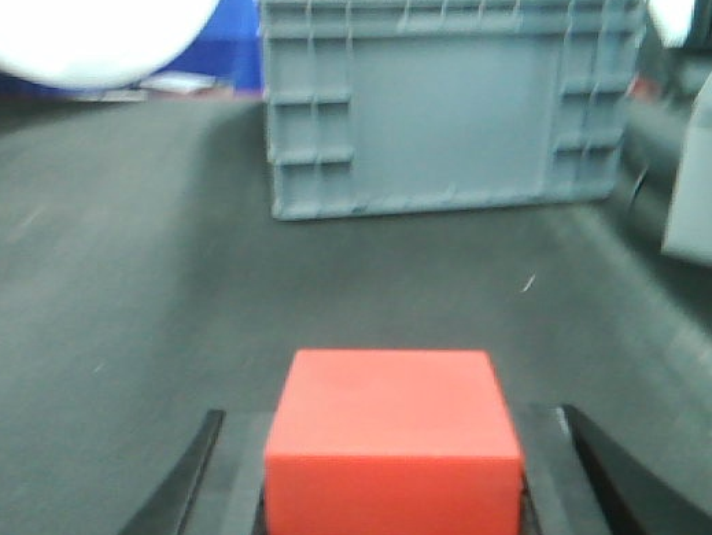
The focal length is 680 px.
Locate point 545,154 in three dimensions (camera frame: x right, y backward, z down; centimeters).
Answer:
(21.5, -77.1, -12.9)

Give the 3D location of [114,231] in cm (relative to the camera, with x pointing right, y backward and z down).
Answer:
(-26.0, -75.0, -3.9)

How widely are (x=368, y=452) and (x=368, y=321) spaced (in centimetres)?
49.3

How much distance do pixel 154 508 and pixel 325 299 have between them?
527mm

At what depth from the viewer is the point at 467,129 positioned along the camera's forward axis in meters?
0.75

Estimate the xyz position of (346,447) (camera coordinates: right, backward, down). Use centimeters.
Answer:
(-0.1, -8.8, 2.3)

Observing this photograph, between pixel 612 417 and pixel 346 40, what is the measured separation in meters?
0.45

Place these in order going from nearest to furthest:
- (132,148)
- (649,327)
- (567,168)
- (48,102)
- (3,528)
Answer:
(3,528), (649,327), (567,168), (132,148), (48,102)

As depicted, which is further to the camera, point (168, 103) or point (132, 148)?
point (168, 103)

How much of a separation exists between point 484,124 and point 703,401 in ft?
1.27

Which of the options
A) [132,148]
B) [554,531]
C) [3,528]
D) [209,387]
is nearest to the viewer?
[554,531]

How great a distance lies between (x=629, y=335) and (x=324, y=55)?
40.0cm

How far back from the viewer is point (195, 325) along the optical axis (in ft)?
1.90

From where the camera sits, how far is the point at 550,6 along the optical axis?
0.70 meters

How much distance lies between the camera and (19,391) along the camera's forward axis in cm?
50.0

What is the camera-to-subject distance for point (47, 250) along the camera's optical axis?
71.0 centimetres

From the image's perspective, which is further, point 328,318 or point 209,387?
point 328,318

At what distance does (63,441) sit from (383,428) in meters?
0.42

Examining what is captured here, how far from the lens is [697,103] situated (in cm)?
61.0

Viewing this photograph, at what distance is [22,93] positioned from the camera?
1303 millimetres

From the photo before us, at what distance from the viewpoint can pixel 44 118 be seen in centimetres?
114.6

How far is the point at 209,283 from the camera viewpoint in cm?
64.5

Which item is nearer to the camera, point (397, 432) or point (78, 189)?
point (397, 432)
